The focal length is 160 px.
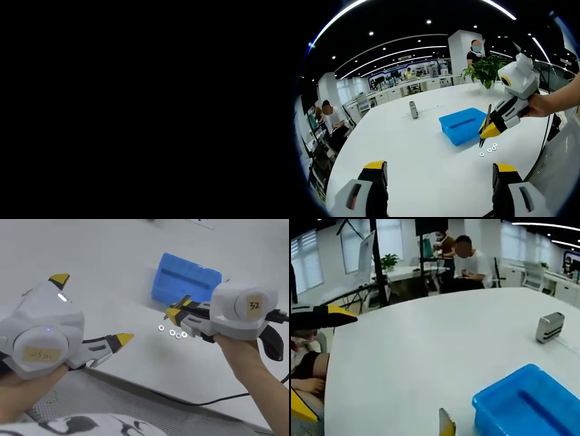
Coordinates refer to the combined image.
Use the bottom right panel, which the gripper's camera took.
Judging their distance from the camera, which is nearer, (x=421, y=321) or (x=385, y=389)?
(x=385, y=389)

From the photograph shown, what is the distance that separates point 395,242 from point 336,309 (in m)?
4.320

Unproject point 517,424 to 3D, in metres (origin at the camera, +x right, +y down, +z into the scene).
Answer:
(0.114, 0.128, 0.174)

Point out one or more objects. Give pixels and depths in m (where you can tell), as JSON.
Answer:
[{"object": "tweezers", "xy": [445, 434]}, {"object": "container", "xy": [540, 431], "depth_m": 0.155}]

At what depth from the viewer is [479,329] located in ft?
1.418

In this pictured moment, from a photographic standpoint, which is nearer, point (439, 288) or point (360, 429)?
point (360, 429)

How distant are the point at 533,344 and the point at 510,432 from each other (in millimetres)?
262

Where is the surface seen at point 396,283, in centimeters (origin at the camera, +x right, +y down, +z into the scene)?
(-65.2, -76.3, 265.2)

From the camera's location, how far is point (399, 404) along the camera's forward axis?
22.8 centimetres

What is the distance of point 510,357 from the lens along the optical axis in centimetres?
31.7

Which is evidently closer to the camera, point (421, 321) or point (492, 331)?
point (492, 331)

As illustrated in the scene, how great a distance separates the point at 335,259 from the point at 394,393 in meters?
4.526

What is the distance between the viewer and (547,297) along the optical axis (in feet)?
2.632

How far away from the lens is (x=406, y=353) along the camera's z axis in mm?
354

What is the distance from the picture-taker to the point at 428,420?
0.200 meters

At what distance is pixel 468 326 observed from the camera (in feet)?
1.503

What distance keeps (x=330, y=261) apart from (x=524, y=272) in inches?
171.99

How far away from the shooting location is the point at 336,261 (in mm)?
3466
